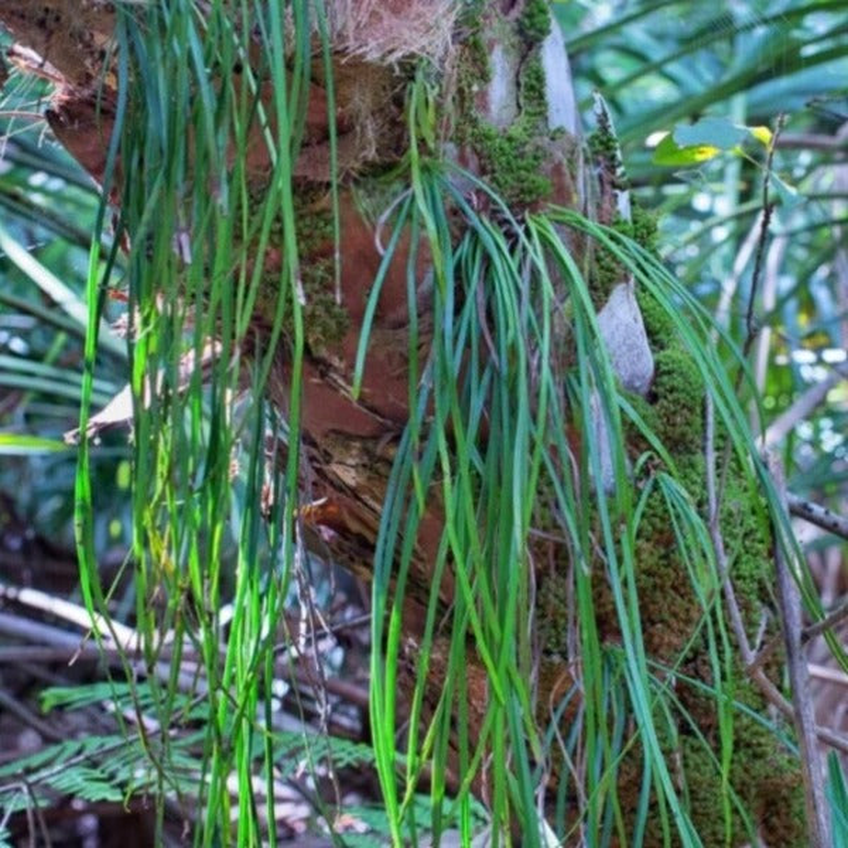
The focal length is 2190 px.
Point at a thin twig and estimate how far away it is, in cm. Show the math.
Pixel: (762, 236)
Opposite edges: (745, 355), (782, 112)
Apparent size = sqrt((782 - 745)^2 + (355 - 112)^2) = 246 px
Real size: about 17.0 cm
Distance = focal length * real size / apparent size = 2190 * 17.0 / 246 = 151.3 cm
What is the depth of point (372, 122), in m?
1.350
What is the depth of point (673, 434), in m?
1.487
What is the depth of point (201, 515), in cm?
131.3
